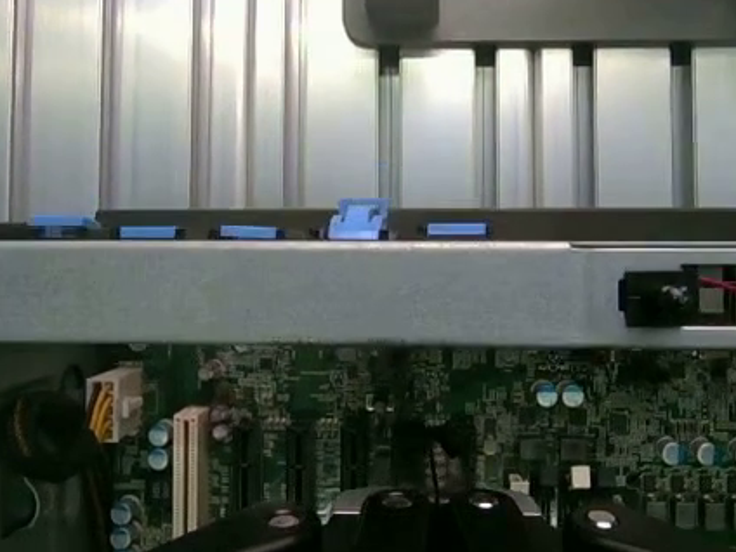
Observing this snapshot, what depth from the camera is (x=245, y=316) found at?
11.3cm

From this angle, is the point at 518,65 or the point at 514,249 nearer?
the point at 514,249

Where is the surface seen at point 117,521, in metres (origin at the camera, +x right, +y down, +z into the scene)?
(-0.094, 0.092, 0.265)

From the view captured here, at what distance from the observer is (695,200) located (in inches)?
10.54

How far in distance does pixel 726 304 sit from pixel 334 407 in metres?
0.18

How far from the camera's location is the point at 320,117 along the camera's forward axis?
280mm

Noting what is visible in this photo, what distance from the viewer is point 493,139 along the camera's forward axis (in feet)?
0.91

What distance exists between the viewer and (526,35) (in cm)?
26.9

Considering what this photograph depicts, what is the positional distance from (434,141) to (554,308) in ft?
0.59

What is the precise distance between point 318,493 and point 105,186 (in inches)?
6.01

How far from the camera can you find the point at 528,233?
257 mm

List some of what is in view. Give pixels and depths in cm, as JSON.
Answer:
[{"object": "motherboard", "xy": [622, 417], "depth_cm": 25.3}]

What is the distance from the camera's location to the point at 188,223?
0.891 ft

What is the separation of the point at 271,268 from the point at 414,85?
0.19m

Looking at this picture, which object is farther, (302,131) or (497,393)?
(302,131)

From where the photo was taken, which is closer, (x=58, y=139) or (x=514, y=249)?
(x=514, y=249)

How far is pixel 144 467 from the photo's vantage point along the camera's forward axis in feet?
0.89

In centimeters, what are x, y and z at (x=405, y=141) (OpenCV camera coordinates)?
(1.5, -5.5, 27.8)
